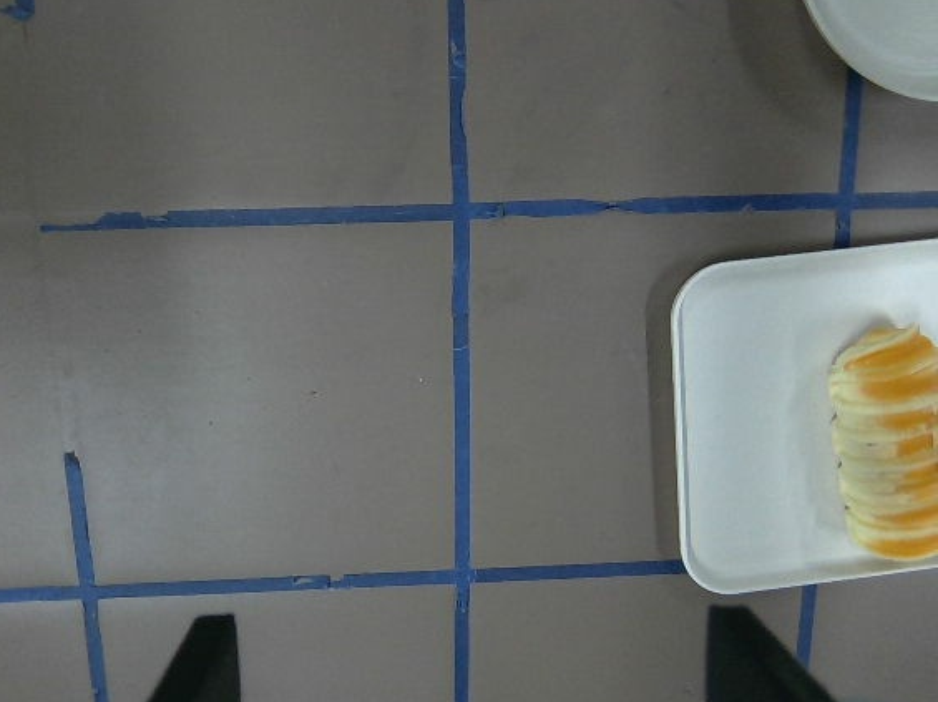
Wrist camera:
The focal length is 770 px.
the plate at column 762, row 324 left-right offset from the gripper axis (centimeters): right 20.8
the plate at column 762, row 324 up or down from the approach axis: up
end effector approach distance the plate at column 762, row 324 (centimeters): 33.2
